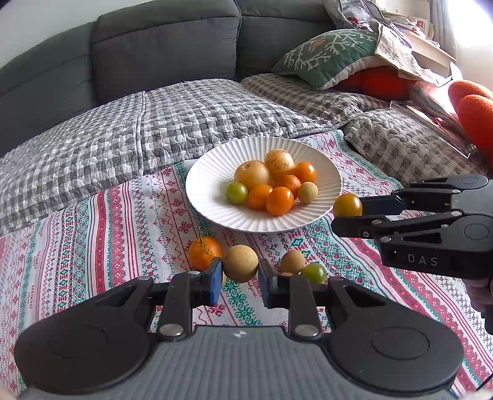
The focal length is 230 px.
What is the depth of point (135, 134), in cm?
38.6
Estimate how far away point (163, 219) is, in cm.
29.7
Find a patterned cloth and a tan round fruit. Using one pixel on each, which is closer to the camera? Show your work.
Patterned cloth: at (92, 234), depth ≈ 28.9 cm
Tan round fruit: at (240, 263), depth ≈ 14.3 cm
Comparison: 14.3 < 28.9
Closer: tan round fruit
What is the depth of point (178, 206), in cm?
32.3
